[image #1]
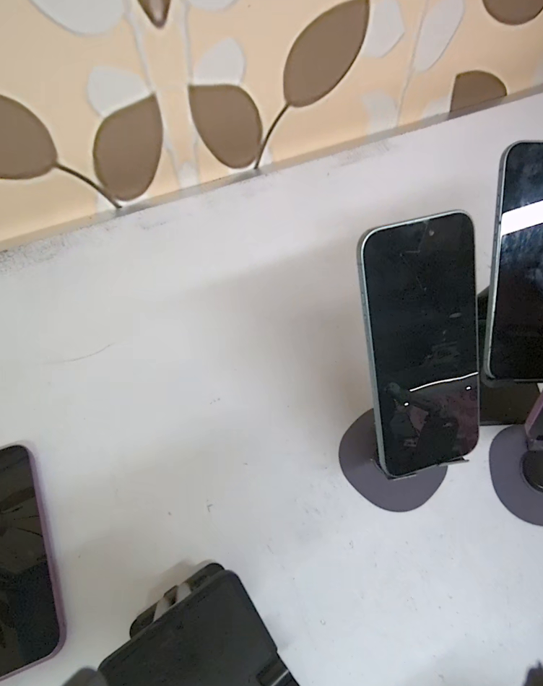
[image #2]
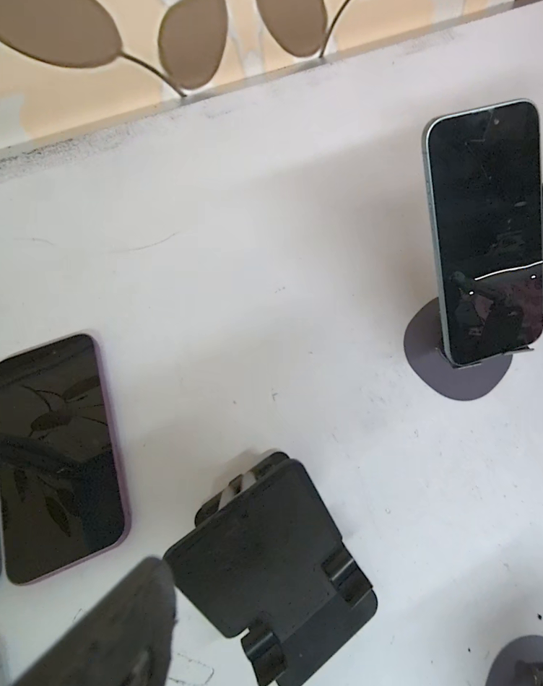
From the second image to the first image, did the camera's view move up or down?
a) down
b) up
b) up
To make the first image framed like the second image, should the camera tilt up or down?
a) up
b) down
b) down
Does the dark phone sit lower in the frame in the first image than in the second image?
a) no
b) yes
b) yes
